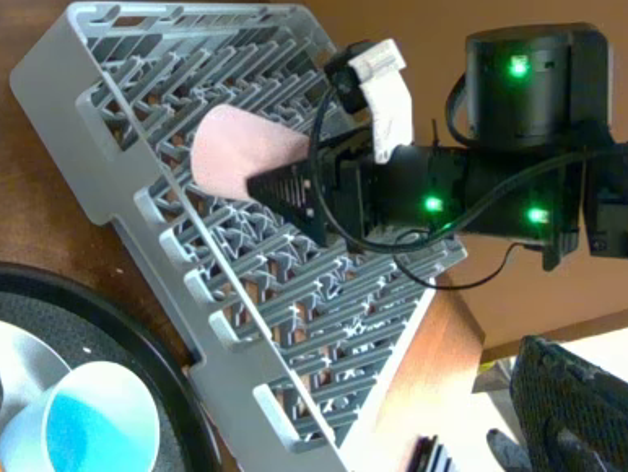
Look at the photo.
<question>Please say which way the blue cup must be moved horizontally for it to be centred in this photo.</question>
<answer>right</answer>
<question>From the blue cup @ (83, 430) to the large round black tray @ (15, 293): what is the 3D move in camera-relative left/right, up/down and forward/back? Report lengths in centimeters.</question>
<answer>6.5 left; 8.4 up; 4.0 forward</answer>
